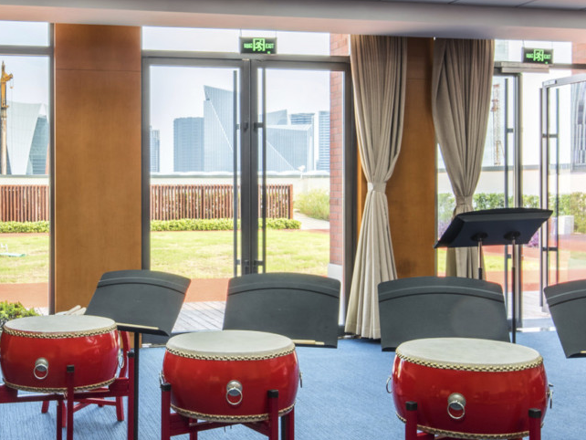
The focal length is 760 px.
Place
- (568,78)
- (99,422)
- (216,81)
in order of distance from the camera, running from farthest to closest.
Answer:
(568,78), (216,81), (99,422)

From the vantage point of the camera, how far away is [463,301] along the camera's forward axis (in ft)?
10.9

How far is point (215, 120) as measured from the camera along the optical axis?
21.8ft

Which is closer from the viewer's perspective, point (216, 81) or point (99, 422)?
point (99, 422)

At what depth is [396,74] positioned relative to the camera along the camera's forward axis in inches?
276

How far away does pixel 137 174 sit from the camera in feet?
20.7

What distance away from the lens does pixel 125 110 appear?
6254 mm

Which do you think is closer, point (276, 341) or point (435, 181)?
point (276, 341)

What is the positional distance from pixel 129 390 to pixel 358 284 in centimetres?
394

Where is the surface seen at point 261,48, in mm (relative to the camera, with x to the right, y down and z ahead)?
(-285, -1507, 6661)

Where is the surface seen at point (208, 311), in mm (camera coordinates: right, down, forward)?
(-783, 822, 6978)

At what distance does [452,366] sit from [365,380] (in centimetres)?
306

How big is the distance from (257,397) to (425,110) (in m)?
5.02

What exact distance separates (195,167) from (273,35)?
1363 mm

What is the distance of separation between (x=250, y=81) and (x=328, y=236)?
1607 mm

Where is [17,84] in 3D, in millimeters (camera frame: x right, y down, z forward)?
(-2284, -1125, 6020)

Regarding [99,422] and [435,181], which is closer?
[99,422]

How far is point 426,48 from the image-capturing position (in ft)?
23.7

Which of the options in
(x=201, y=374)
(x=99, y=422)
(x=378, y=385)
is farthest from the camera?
(x=378, y=385)

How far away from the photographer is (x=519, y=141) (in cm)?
767

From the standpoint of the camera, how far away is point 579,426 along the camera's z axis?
15.4 feet

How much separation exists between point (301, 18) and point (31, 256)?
2949 millimetres

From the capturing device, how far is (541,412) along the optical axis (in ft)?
8.68
